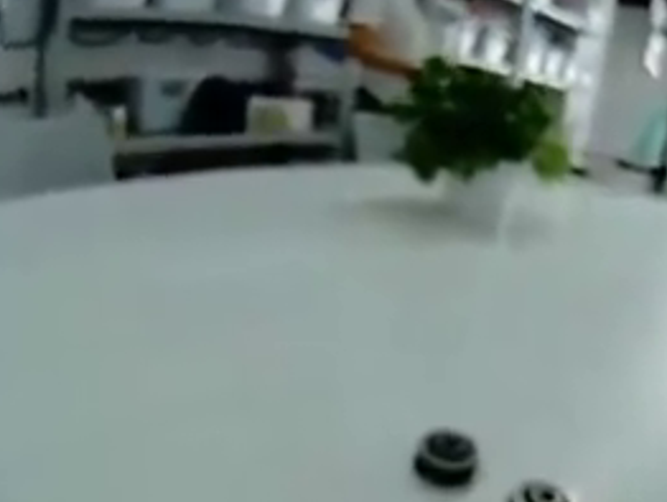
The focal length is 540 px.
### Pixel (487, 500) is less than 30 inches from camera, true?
yes

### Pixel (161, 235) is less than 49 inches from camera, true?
yes

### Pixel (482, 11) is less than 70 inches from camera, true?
no

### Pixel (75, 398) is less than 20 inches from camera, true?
yes

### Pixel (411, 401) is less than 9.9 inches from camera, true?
no

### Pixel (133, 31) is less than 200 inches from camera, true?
yes

